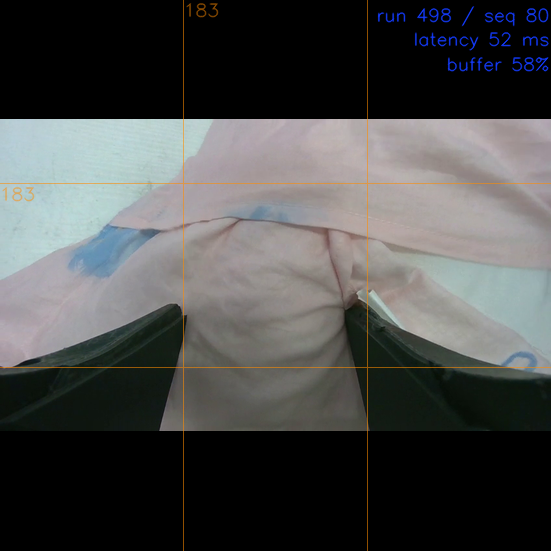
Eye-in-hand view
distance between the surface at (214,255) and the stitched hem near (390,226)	99mm
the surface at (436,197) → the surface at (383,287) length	69mm
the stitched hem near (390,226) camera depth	157mm
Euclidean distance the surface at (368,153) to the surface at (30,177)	262mm
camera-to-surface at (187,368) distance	151mm
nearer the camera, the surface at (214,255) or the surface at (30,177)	The surface at (214,255)
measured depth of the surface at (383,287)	153mm
